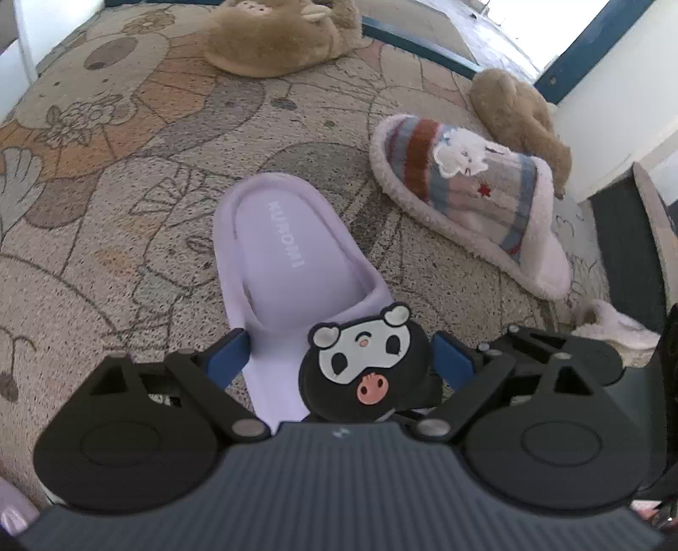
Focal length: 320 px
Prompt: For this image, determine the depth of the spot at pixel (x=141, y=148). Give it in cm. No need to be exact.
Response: That's 23 cm.

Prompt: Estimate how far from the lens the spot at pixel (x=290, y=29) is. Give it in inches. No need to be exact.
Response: I'd estimate 10 in.

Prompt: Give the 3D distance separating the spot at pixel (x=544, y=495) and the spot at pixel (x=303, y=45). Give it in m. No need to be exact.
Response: approx 0.36 m

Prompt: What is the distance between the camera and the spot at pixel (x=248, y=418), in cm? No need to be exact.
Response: The spot at pixel (x=248, y=418) sits about 6 cm away.

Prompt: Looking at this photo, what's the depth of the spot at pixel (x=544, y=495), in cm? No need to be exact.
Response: 3 cm from the camera.

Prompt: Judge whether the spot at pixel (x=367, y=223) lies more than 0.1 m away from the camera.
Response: yes

